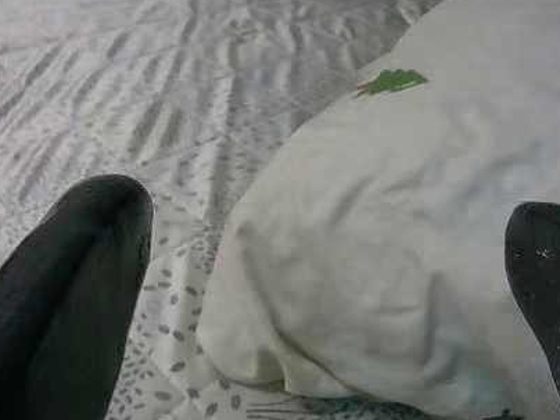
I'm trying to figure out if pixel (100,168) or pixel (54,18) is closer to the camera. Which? Pixel (100,168).
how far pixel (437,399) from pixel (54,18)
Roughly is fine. ~28 in.
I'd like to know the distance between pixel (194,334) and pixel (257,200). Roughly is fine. ~4 in.
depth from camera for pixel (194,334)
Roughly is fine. ~14 in.
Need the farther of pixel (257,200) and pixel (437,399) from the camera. Pixel (257,200).
